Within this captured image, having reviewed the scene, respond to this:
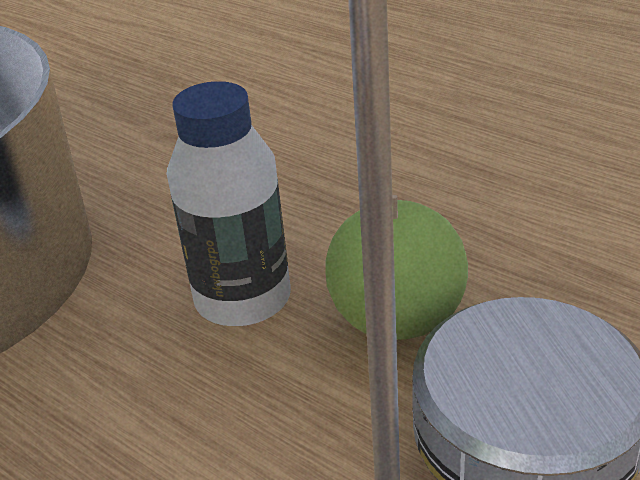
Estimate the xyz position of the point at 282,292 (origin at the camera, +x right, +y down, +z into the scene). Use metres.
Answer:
(-0.017, 0.024, 0.406)

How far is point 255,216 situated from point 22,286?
110mm

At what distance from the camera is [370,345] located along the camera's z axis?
10.09 inches

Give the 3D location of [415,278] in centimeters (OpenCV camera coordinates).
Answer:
(3.7, 1.5, 35.3)

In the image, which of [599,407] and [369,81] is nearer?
[369,81]

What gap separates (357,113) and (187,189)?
16.4 centimetres

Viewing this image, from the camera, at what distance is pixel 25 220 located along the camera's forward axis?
38.4 cm

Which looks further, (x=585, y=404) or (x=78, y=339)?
(x=78, y=339)

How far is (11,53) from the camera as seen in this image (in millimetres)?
448

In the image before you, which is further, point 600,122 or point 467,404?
point 600,122

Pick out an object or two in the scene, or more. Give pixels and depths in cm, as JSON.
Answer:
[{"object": "can", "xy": [527, 395], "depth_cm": 31.3}]

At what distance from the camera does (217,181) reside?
0.358 meters

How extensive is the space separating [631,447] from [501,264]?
5.44 inches

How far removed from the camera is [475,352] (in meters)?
0.331

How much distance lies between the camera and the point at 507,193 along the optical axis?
467mm

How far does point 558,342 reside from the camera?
1.088 feet

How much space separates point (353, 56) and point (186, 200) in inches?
6.93

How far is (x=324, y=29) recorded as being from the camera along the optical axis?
0.637 m
